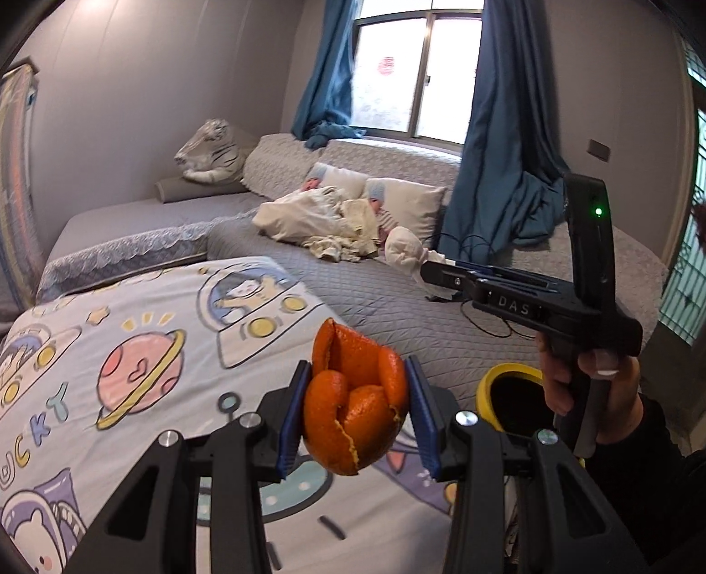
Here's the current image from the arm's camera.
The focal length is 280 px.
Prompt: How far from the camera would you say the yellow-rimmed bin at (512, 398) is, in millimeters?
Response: ~472 mm

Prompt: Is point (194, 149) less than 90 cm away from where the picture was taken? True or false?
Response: False

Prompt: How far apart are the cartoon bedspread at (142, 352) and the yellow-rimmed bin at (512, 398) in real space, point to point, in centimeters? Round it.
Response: ~67 cm

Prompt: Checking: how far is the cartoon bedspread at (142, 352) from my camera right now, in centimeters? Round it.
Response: ~33 cm

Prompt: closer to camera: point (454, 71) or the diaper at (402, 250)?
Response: The diaper at (402, 250)

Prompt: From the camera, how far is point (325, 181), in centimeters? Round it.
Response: ~135 cm

